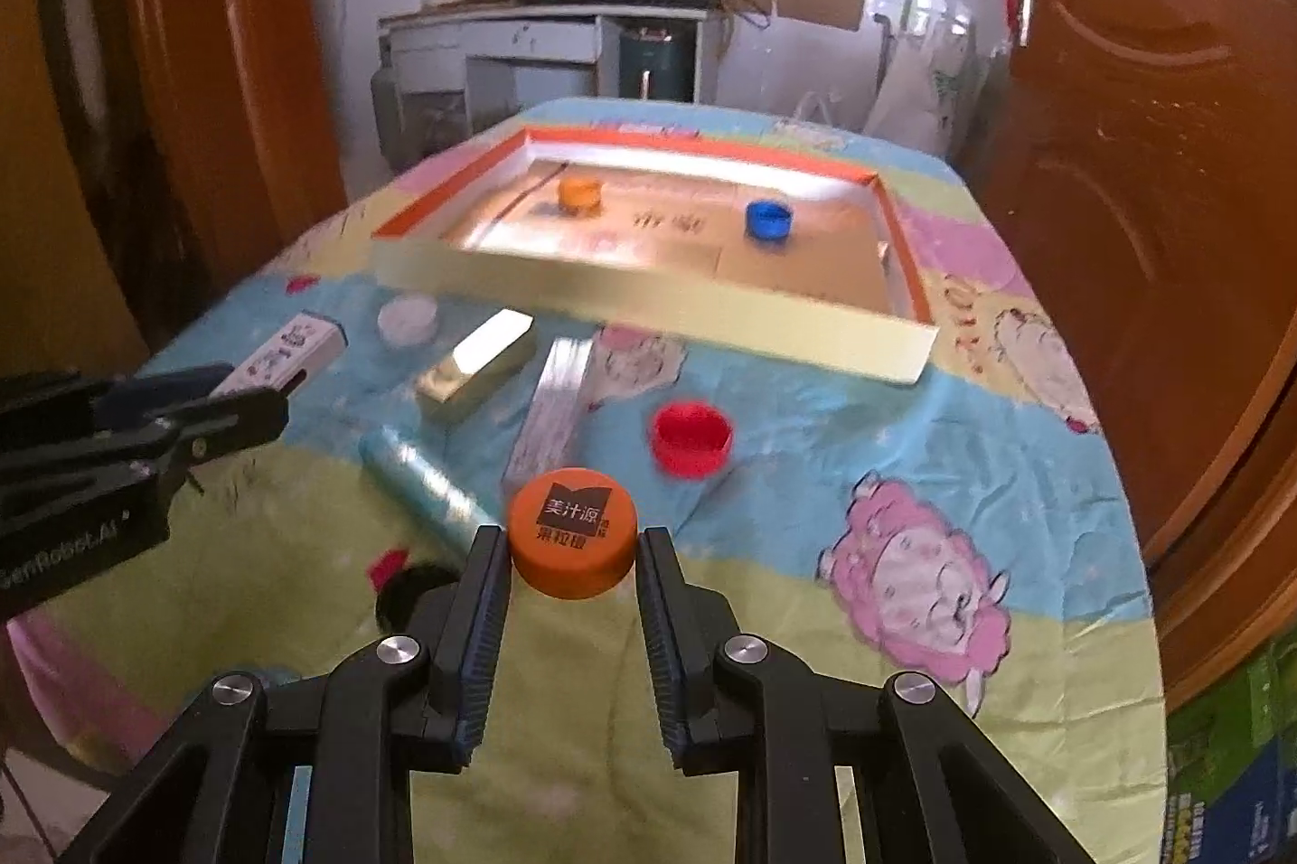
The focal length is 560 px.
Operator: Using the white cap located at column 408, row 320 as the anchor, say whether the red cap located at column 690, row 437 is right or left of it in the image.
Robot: right
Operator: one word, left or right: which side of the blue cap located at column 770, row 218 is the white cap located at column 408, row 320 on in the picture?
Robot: left
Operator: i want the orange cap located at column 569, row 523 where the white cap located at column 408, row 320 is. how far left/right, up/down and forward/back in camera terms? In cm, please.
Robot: 8 cm to the left, 7 cm up, 15 cm forward
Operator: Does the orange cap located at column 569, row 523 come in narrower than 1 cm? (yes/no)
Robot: no
